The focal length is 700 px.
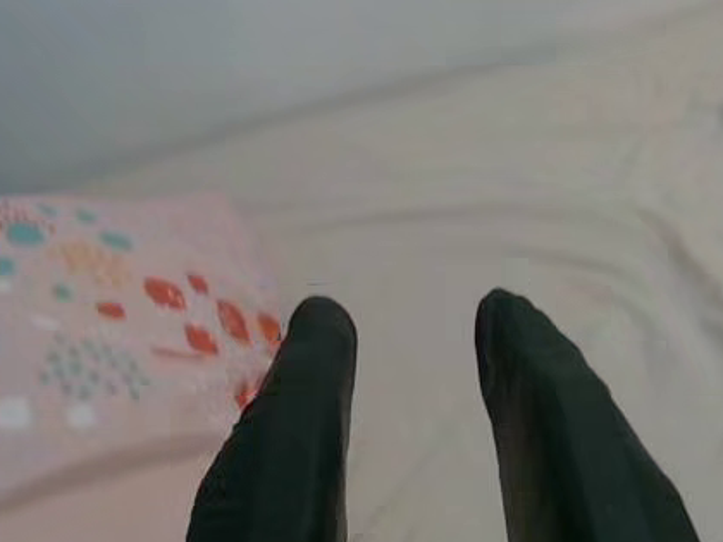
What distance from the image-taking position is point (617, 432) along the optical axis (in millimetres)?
73

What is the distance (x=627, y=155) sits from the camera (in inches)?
30.51

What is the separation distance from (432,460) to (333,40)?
58.3cm

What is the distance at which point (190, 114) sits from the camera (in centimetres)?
87.9

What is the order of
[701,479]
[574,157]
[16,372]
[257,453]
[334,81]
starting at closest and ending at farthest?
1. [257,453]
2. [16,372]
3. [701,479]
4. [574,157]
5. [334,81]

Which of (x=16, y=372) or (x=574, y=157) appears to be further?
(x=574, y=157)

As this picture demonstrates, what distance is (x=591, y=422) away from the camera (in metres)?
0.07

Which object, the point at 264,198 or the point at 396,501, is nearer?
the point at 396,501

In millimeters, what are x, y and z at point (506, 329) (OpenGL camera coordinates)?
(19, -8, -91)

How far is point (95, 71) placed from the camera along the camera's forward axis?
815 millimetres

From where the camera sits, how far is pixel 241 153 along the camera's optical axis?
0.86m

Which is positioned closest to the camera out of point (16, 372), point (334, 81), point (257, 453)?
point (257, 453)

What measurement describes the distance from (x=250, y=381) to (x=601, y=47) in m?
0.77

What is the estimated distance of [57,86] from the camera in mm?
809

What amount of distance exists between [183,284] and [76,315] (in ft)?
0.35

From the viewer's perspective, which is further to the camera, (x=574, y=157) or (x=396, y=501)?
(x=574, y=157)

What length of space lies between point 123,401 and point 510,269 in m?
0.39

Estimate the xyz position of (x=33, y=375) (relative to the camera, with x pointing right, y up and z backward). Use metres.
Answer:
(-0.173, -0.055, -0.365)

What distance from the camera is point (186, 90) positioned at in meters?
0.86

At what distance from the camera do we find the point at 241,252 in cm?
64.8

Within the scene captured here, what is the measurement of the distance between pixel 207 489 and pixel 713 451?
0.49 metres

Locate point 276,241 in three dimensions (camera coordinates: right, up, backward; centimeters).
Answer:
(-8.9, 3.0, -72.7)

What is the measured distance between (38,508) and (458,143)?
63.3cm
